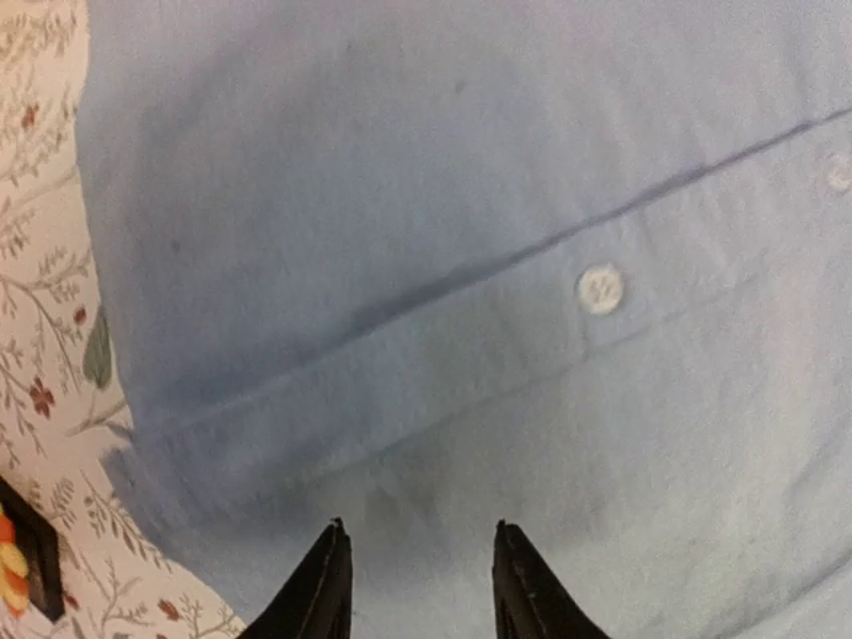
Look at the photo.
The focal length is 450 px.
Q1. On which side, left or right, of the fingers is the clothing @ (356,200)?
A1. left

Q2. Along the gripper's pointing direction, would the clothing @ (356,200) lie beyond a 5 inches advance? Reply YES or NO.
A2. NO.

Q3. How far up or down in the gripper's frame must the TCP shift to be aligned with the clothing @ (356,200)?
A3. Up 2.5 inches.

